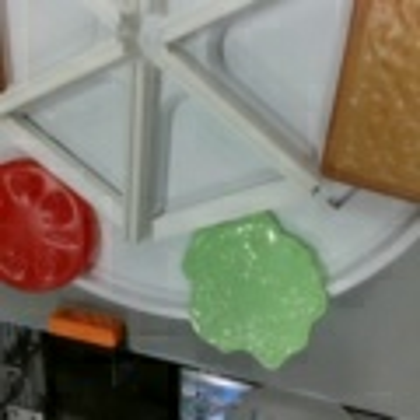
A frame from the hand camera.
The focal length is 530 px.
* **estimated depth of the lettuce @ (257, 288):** 24.6 centimetres
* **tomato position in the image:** (43, 225)
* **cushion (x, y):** Not in frame
